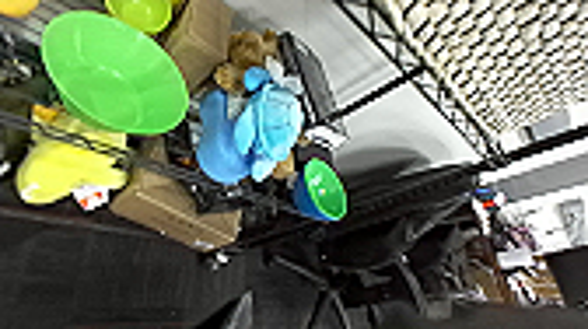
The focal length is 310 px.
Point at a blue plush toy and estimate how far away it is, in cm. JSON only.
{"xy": [246, 145], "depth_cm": 54.4}
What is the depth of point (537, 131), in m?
1.164
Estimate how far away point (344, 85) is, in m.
0.978
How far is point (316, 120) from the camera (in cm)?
64.6
